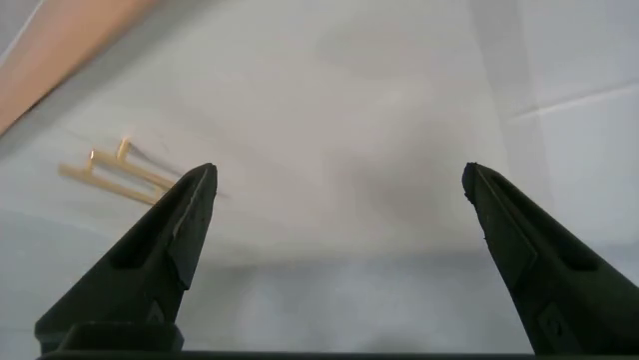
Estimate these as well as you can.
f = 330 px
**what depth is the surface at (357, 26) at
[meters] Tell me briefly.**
The distance between the lens and the surface at (357, 26) is 0.184 m.

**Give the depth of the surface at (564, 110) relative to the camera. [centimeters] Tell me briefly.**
From the lens, the surface at (564, 110) is about 23.1 cm away.

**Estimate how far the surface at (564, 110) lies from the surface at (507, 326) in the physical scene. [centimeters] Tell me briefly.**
Measured in 3D, the distance from the surface at (507, 326) to the surface at (564, 110) is 56.8 cm.

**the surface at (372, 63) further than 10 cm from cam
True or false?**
true

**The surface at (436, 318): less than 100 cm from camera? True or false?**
true

